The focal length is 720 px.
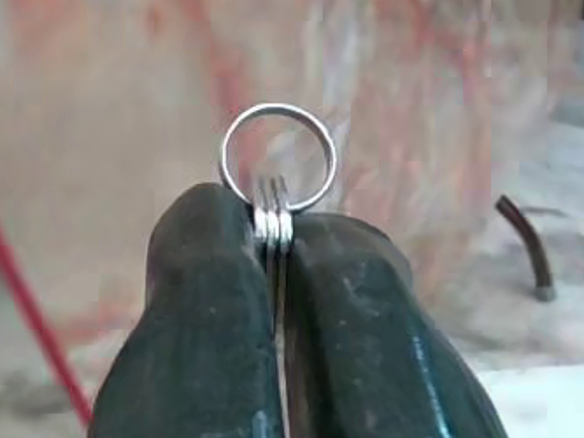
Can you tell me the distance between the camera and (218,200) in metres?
0.091

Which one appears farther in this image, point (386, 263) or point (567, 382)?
point (567, 382)

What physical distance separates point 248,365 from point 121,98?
0.248m

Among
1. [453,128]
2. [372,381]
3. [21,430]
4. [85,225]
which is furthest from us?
[21,430]

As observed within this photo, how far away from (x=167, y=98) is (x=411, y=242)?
0.385m

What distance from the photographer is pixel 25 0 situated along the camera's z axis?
236mm

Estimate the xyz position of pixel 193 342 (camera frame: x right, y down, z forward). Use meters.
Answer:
(-0.009, 0.011, 0.062)

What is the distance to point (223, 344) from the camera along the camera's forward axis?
0.062 meters

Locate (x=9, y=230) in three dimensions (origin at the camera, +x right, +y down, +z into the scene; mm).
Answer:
(-108, 4, 262)

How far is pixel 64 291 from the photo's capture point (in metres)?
0.298

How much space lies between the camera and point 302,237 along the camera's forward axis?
0.089 metres

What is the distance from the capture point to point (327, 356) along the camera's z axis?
0.211 ft

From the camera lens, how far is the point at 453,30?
0.594 m

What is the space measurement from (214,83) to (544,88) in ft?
2.228

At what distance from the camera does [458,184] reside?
72.4cm

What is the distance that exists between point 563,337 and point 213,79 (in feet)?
2.741

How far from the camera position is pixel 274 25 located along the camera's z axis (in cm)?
36.8

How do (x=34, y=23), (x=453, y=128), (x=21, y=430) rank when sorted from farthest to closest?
(x=21, y=430)
(x=453, y=128)
(x=34, y=23)

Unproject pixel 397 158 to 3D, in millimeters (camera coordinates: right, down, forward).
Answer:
(81, -48, 569)

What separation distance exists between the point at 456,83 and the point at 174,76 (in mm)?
381

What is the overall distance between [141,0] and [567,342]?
0.896m

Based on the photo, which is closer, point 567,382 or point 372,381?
point 372,381

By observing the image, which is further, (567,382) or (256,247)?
(567,382)
